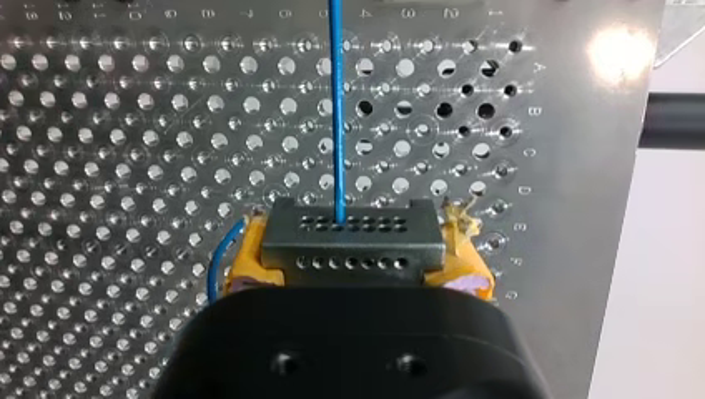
Between the spot at (80, 338) and the dark grey connector @ (348, 238), what's the distance, in cm? Roughly is fine.
30
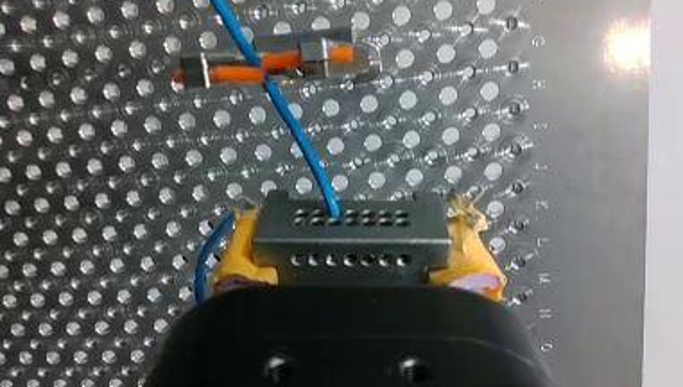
Between the spot at (395, 185) and the spot at (676, 283), what's the distance, in cm? Roughly is fine.
18
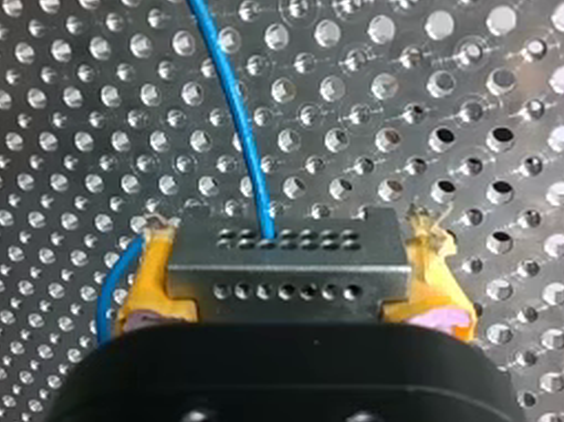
Between the connector @ (290, 275) and the spot at (299, 363), what's the distance, in cm? Roughly is fine.
4
